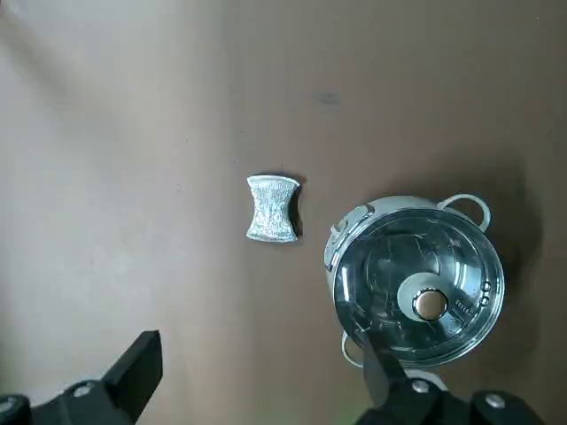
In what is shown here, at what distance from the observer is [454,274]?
560 millimetres

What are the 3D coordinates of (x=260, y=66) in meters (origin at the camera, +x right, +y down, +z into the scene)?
(-0.043, -0.255, 0.591)

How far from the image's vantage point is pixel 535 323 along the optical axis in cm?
61.1

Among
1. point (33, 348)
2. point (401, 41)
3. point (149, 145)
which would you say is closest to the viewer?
point (401, 41)

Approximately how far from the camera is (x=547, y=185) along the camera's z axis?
0.58 m

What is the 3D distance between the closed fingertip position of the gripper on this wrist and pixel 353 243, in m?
0.35

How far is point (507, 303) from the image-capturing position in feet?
2.00

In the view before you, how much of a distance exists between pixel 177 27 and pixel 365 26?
0.32 metres

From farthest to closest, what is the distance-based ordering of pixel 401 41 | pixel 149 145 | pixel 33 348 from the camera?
pixel 33 348, pixel 149 145, pixel 401 41

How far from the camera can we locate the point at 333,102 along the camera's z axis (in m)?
0.59

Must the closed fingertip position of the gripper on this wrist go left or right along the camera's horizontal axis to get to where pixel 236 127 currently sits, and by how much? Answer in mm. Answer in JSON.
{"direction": "left", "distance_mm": 78}

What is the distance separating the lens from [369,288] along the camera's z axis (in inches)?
23.81

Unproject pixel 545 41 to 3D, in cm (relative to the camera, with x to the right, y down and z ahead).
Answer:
(41.8, -27.7, 54.7)

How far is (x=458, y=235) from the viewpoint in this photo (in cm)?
50.0

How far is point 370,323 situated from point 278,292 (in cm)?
17.7

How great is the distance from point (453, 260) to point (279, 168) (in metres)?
0.33

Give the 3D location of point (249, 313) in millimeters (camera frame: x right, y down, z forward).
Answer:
(-68, 192, 657)

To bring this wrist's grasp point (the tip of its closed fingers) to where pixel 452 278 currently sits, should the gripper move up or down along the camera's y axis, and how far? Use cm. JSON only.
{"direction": "down", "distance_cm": 5.2}

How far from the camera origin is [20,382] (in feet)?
2.36

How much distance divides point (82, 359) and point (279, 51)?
716mm

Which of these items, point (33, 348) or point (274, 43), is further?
point (33, 348)

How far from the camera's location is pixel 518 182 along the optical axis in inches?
22.87

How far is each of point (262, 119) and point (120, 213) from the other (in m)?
0.32

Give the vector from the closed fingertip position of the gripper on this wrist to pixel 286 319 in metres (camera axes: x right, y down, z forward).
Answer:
(0.012, 0.146, 0.497)

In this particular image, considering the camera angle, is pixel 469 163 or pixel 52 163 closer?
pixel 469 163

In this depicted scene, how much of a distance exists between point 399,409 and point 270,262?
0.56m
